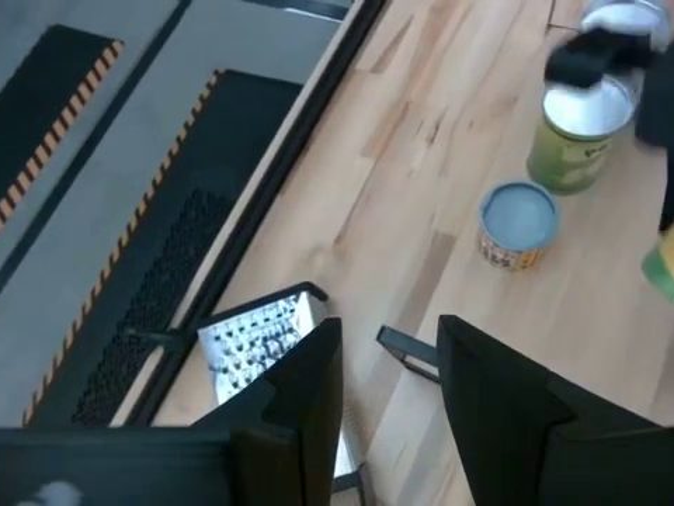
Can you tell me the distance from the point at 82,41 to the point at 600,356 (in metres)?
2.488

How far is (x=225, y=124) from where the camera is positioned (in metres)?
1.712

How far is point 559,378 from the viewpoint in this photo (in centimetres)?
7.2

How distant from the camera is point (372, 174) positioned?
1.774 feet

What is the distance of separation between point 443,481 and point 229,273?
316 millimetres

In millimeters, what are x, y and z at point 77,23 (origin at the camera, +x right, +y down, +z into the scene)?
(-1238, -1097, 2191)

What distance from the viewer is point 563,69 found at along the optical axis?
24.6 centimetres

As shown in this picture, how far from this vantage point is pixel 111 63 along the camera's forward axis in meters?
2.033

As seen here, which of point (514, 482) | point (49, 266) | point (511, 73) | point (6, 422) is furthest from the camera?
point (49, 266)

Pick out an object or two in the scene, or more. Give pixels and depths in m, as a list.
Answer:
- grater (250, 345): 0.432 m

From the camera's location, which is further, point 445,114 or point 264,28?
point 264,28

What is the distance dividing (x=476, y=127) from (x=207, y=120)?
56.12 inches

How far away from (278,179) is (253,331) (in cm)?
20.7

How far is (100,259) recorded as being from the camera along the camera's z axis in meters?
1.687

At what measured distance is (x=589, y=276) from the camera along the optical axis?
1.323ft

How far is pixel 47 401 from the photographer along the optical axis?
1516mm

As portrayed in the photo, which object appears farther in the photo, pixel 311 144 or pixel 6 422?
pixel 6 422

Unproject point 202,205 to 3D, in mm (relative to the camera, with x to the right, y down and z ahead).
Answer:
(-270, -95, 924)
